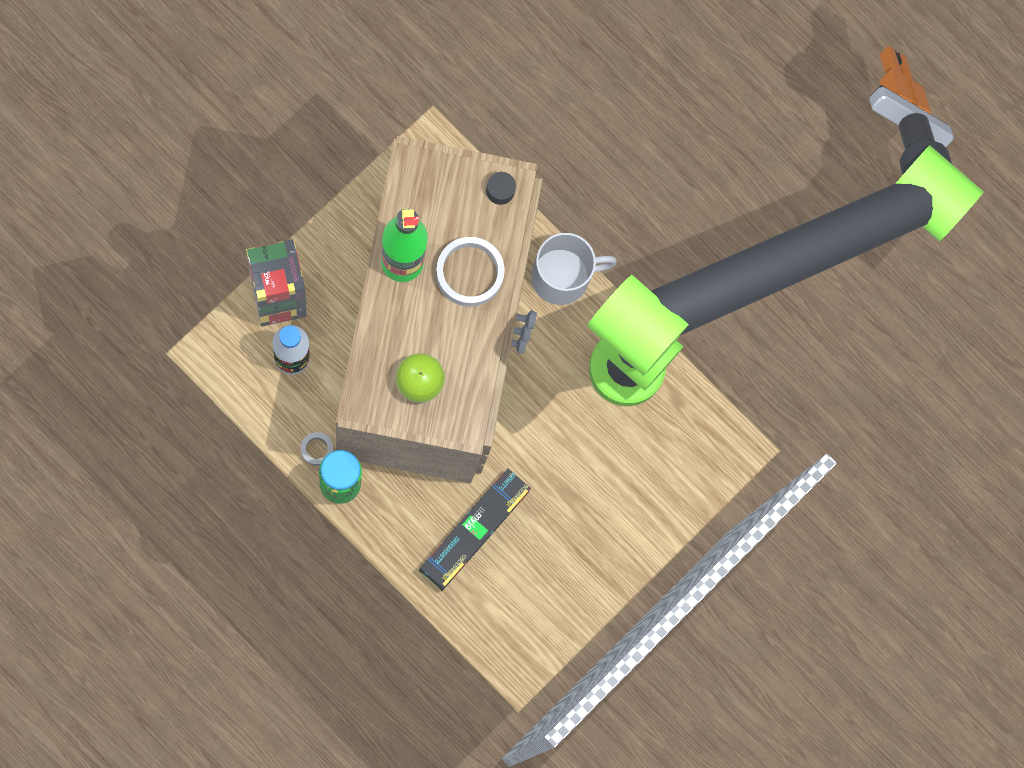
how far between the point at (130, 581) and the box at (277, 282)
1.05 m.
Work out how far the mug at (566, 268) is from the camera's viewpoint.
3.70 m.
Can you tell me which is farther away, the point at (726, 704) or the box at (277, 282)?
The point at (726, 704).
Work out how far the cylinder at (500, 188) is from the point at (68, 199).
1.31 m.
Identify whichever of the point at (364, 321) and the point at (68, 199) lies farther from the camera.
The point at (68, 199).
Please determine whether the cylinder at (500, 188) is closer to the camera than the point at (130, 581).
Yes.
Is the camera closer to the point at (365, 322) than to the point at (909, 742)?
Yes.
